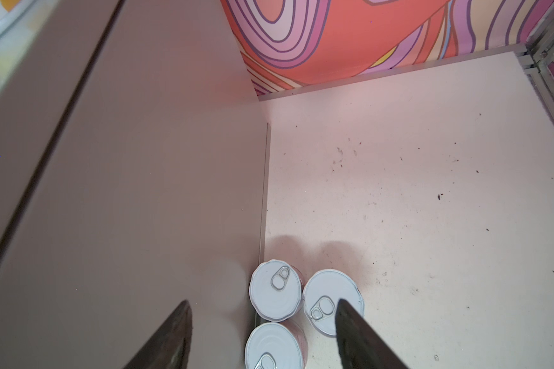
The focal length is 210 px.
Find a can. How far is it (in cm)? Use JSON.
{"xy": [330, 286], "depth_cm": 28.0}
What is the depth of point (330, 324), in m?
0.265
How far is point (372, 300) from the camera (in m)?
0.310
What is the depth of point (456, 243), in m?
0.305
